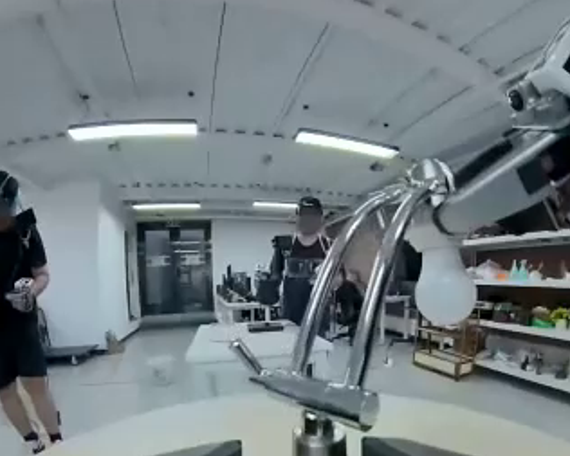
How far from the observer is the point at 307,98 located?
292.5 cm

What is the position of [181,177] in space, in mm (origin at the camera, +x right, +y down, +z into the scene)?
(-1825, -945, 4879)

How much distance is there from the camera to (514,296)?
97.37 inches

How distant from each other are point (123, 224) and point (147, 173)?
4.430ft

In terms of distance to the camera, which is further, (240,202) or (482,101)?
(240,202)

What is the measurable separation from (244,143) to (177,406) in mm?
3659

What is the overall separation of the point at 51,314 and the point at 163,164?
2926mm

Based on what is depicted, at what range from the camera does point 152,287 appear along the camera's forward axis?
4.69m

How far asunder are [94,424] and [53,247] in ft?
10.66

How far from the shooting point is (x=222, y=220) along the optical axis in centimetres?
484.9

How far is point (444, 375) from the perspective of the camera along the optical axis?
2323mm

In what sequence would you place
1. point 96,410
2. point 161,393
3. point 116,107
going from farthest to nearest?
1. point 116,107
2. point 161,393
3. point 96,410

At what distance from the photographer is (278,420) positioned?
47.3 centimetres

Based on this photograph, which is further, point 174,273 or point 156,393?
point 174,273

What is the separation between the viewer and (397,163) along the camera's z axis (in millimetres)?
4378

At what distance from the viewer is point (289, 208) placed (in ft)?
17.15

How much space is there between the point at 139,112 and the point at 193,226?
2469 millimetres

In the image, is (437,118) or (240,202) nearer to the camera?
(437,118)

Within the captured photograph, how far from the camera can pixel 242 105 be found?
3.03 metres

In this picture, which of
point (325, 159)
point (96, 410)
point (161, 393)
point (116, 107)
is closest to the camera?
point (96, 410)

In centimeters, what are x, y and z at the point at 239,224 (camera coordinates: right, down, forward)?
(-81.6, -7.6, 492.1)

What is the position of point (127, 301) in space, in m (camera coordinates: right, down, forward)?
(-3.134, 1.300, 4.847)

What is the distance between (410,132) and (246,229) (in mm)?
3036
